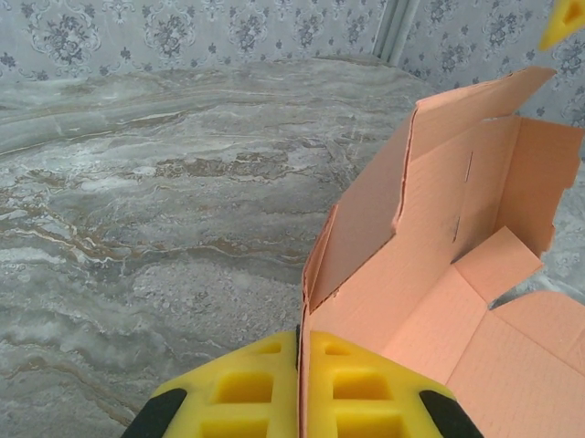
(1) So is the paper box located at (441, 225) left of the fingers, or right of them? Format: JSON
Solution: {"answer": "right"}
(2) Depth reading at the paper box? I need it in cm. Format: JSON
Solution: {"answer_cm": 21}
